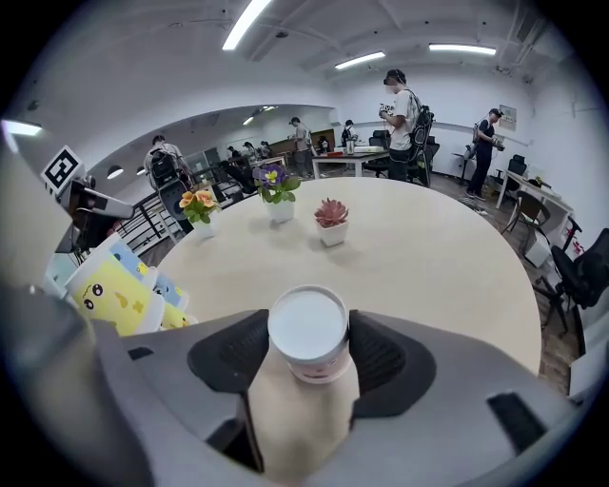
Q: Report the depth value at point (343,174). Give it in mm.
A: 3711 millimetres
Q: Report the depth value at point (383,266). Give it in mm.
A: 208 millimetres
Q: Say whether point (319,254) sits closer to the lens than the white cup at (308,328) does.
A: no
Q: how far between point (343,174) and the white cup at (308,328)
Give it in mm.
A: 4211 millimetres
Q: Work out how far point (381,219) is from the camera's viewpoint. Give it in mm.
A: 323 millimetres
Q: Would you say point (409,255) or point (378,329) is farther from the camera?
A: point (409,255)
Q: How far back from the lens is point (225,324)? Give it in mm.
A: 62 millimetres
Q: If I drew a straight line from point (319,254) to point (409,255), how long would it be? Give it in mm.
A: 159 millimetres
